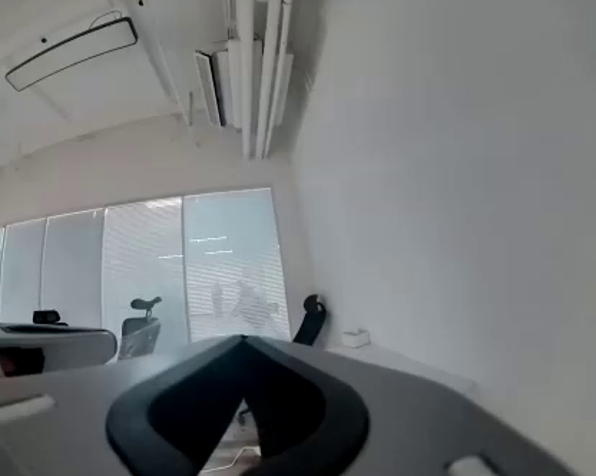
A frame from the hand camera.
> Give me the range from the camera to the spot at <367, 323>.
approximately 1.27 metres
> The spot at <136, 313>: more than 3.7 metres from the lens or not?
no
> Say which is nearer to the lens: the spot at <347, 185> or the spot at <149, 231>.
the spot at <347, 185>
> Which of the spot at <417, 234> and the spot at <68, 207> is at the greater distance from the camera?
the spot at <68, 207>
> i need the depth for the spot at <394, 68>
approximately 0.73 metres
> How far do you reckon the spot at <367, 323> is from the spot at <68, 207>?
approximately 3.53 metres
> Can you measure the spot at <417, 234> to the spot at <136, 313>?
approximately 2.53 metres
> In the actual world, the spot at <347, 185> is how far from the spot at <149, 231>?
approximately 2.10 metres
